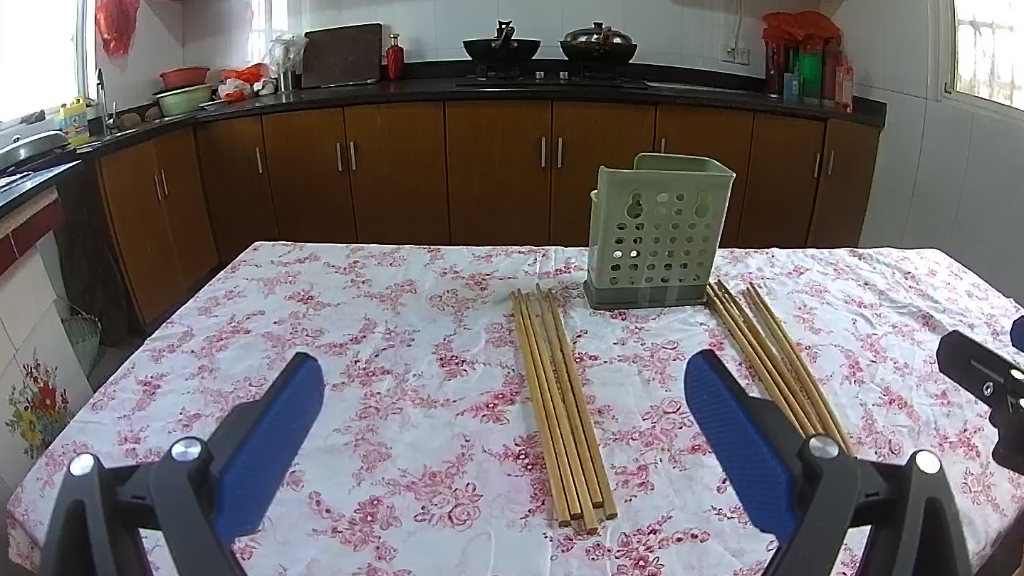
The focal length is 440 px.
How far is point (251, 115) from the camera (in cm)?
150.1
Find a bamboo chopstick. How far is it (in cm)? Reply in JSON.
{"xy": [562, 515], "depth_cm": 20.9}
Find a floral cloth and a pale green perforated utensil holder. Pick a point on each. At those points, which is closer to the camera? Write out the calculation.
Floral cloth: at (407, 554), depth: about 18.6 cm
Pale green perforated utensil holder: at (660, 213), depth: about 38.5 cm
Depths: 18.6 < 38.5
Closer: floral cloth
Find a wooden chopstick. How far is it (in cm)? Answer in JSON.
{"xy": [562, 335], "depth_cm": 37.7}
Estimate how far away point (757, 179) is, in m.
1.53
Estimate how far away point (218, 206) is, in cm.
165.3
